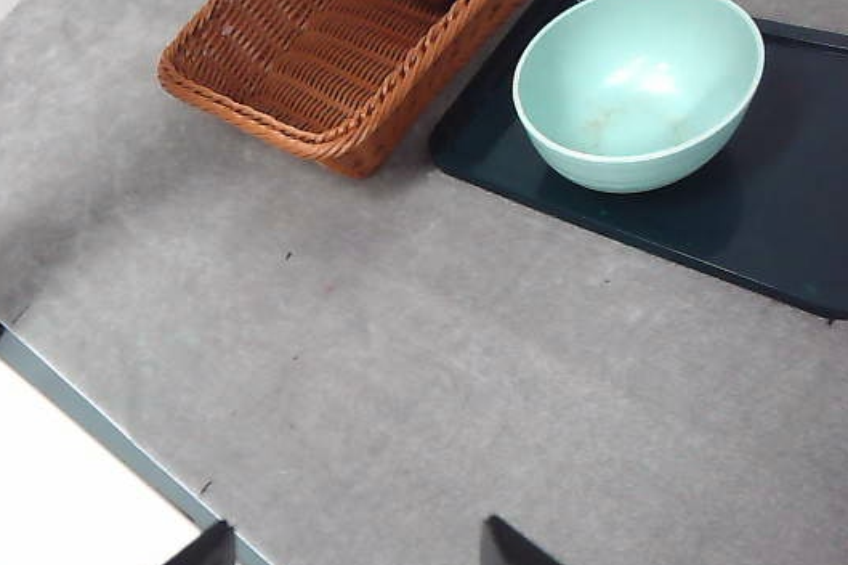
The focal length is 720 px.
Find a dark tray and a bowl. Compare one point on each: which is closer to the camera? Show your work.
Dark tray: at (763, 219), depth: about 36.8 cm
Bowl: at (635, 85), depth: about 41.9 cm
Compare the depths: 36.8 < 41.9
Closer to the camera: dark tray
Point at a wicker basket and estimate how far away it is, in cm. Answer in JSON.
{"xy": [326, 73], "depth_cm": 51.6}
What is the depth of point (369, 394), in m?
0.40
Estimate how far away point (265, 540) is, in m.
0.38
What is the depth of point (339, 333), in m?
0.43
